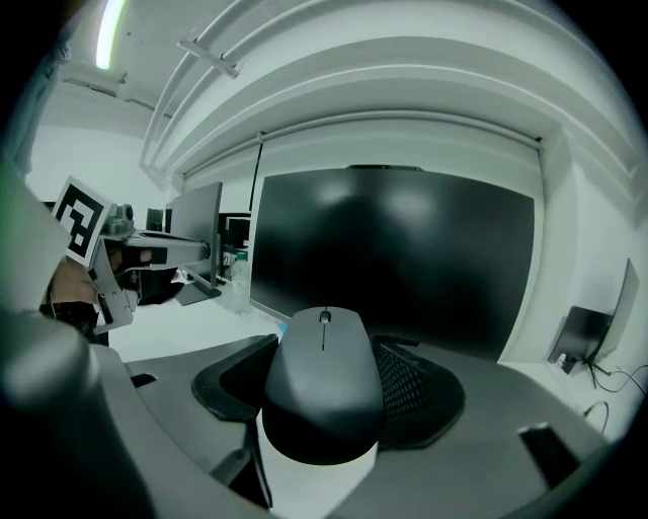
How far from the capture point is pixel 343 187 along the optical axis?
0.242 meters

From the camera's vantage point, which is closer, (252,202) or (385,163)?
(385,163)

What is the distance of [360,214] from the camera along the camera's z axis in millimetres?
232

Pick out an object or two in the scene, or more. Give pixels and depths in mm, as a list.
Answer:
- mouse (324, 380): 58 mm

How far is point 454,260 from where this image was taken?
0.179 metres

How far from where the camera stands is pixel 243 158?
1017mm

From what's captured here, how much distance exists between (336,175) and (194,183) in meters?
2.176

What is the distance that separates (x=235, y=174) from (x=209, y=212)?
98.3 cm

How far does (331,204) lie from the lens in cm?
25.2

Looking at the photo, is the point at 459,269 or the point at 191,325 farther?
the point at 191,325

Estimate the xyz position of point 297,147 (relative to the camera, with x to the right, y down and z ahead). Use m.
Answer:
(-0.174, -0.696, 0.808)

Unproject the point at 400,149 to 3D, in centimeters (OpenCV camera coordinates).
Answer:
(35.7, -53.1, 59.3)

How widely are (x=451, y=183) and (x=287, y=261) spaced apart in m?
0.309

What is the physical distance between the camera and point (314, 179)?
265 millimetres

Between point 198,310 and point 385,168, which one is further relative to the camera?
point 198,310

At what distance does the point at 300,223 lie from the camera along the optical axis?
0.280m

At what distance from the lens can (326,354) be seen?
7.2cm

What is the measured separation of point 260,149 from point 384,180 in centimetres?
114.1
